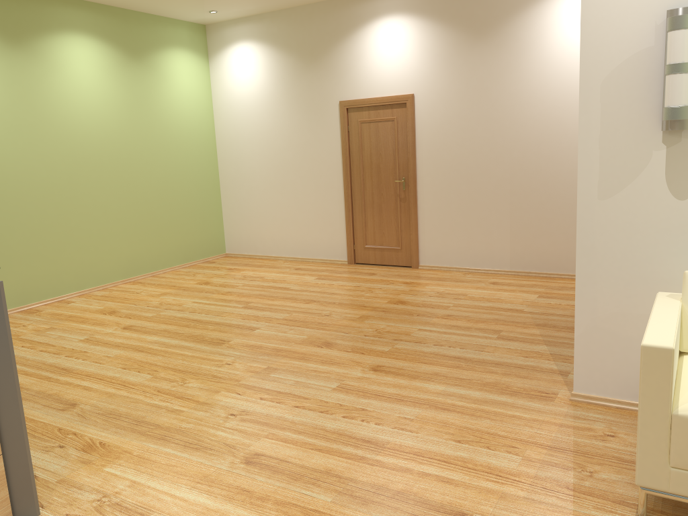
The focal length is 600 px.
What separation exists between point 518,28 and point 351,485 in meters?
5.31

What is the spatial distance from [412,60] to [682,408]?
555 centimetres

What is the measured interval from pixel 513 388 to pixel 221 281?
445cm

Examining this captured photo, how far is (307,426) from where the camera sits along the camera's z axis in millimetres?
3371

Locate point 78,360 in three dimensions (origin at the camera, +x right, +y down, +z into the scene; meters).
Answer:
(-2.09, 0.81, 4.70)

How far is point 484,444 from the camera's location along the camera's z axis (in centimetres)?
308

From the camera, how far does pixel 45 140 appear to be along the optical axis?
6516 mm

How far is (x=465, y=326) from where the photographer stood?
16.5 ft

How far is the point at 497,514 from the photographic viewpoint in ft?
8.19

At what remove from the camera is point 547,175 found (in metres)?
6.46

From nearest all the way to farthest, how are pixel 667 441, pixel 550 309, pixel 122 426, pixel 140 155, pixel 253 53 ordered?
pixel 667 441 < pixel 122 426 < pixel 550 309 < pixel 140 155 < pixel 253 53

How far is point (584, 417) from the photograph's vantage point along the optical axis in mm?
3309

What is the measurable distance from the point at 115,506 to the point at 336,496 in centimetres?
101

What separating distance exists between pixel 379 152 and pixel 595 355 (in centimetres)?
456

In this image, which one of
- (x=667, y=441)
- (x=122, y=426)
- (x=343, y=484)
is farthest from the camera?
(x=122, y=426)

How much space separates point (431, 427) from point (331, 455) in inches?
23.8

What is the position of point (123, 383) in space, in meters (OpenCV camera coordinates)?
(-1.54, 0.88, 4.16)

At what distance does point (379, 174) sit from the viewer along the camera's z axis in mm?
7507

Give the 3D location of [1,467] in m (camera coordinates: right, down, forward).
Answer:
(-1.45, 0.89, 2.53)

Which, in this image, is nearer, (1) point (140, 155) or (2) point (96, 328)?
(2) point (96, 328)

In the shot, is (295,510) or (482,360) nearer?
(295,510)

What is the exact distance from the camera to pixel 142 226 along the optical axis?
771 cm

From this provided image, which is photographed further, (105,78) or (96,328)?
(105,78)
